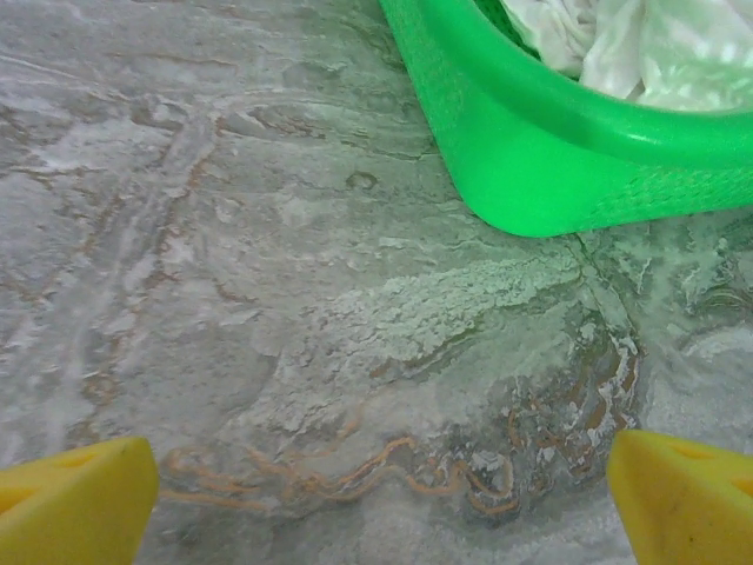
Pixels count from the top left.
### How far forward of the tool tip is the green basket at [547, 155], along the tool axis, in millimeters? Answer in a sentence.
Projected onto the approach axis, the distance from the fingertips to the green basket at [547, 155] comes to 83 mm.

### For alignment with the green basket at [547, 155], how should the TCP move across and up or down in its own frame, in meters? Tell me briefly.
Shift 0.055 m right and 0.046 m up.

